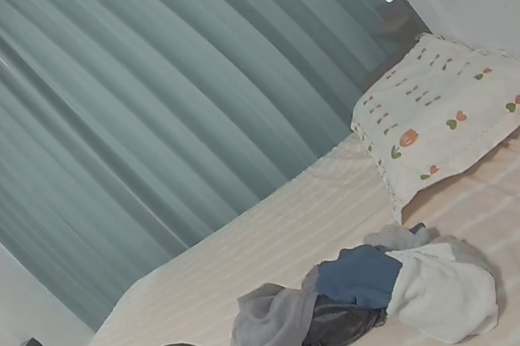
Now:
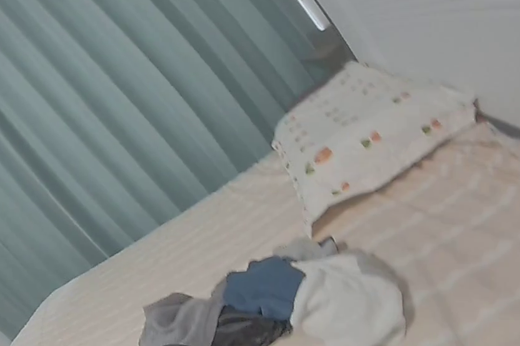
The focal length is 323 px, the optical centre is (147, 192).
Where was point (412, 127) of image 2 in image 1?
[496, 105]
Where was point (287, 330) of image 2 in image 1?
[381, 319]
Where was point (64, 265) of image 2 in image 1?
[145, 257]
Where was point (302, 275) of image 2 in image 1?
[399, 264]
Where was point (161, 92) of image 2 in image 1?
[231, 79]
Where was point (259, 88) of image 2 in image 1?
[331, 67]
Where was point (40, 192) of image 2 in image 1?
[118, 187]
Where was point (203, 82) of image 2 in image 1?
[273, 66]
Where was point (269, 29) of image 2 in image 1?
[336, 5]
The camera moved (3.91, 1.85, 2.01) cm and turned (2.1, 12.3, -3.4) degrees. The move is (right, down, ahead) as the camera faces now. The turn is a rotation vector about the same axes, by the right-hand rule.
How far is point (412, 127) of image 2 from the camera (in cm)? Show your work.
In image 1: (496, 105)
Lens distortion: too large to triangulate
Depth ~ 53.2 cm
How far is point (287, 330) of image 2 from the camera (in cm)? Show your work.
In image 1: (381, 319)
Lens distortion: too large to triangulate
Depth ~ 48.5 cm
